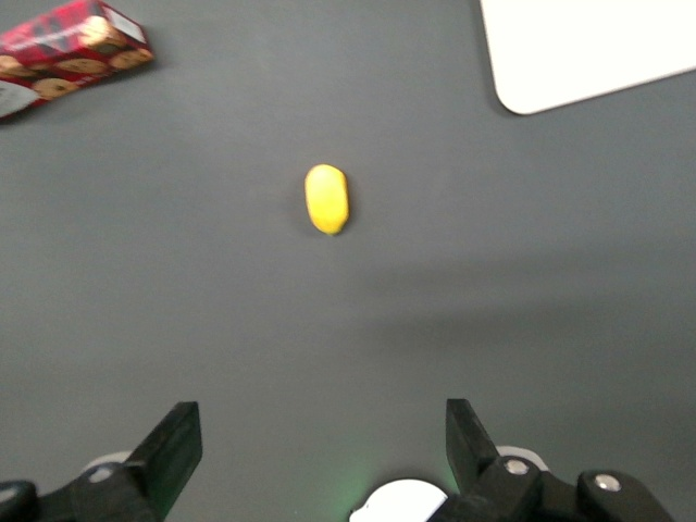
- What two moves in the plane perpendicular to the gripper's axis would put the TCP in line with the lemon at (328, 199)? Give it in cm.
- Left 1.2 centimeters, then up 7.4 centimeters
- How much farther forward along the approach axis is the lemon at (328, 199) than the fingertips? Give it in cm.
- Approximately 34.5 centimeters
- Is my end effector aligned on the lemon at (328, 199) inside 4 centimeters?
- No
